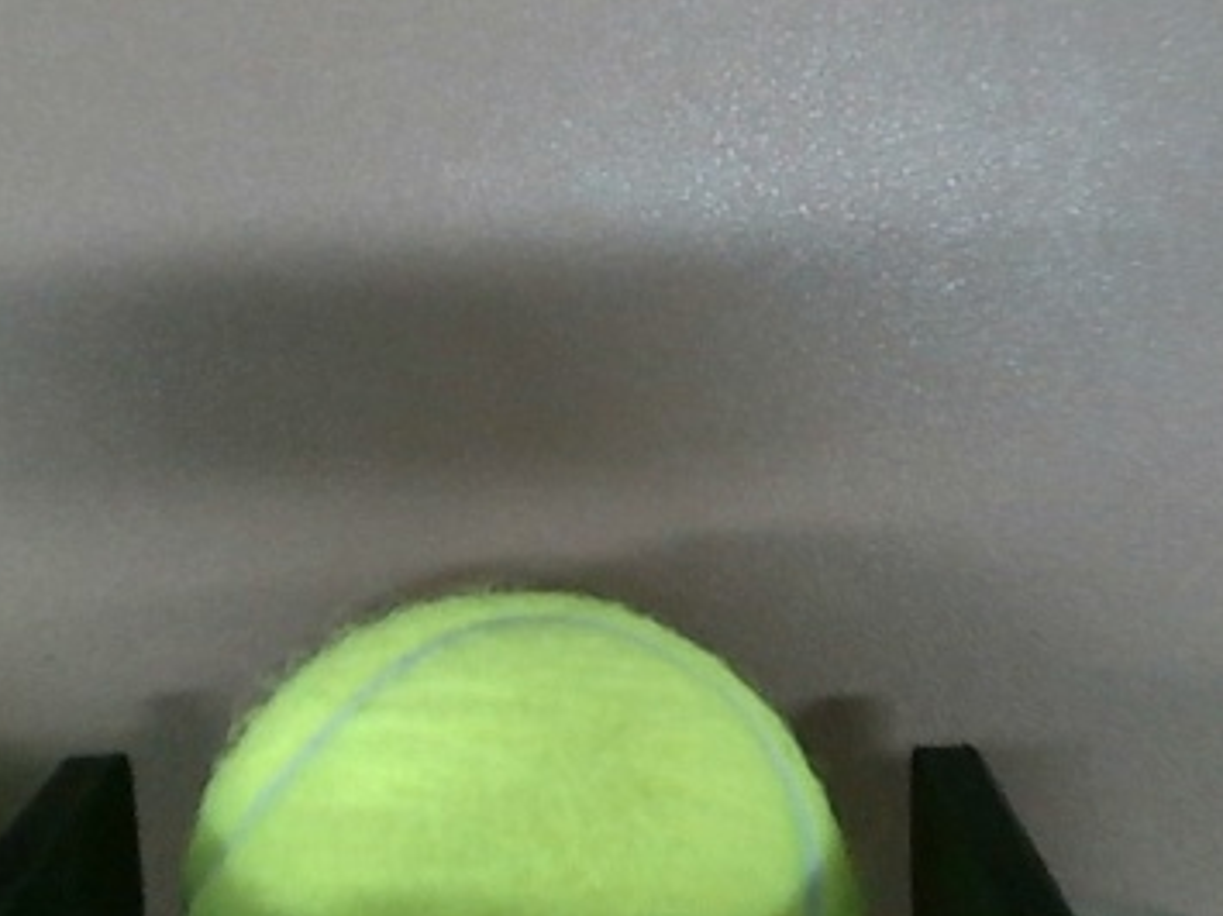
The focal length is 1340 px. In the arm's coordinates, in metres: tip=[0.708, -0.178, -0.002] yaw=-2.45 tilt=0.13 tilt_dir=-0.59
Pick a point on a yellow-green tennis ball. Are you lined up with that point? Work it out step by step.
Yellow-green tennis ball: pixel (518, 869)
Spot straight below the gripper: (527, 783)
Gap right in the picture ≈ 0.004 m
Gap up in the picture ≈ 0.007 m, after correcting for the viewing angle (in raw pixels, the point is below the landing spot)
Picture right, in the arm's axes = (cos(yaw), sin(yaw)) = (cos(-2.45), sin(-2.45)) = (-0.770, -0.638)
Picture up, in the arm's axes = (-sin(yaw), cos(yaw)) = (0.638, -0.770)
Move = gap right · picture right + gap up · picture up = 0.004 · (-0.770, -0.638) + 0.007 · (0.638, -0.770) = (0.001, -0.008) m
New position = tip + move = (0.708, -0.178) + (0.001, -0.008) = (0.709, -0.186) m
Distance to move = √(0.001² + (-0.008)²) = 0.008 m
Lined up (within 0.02 m)? 0.008 < 0.02, so yes
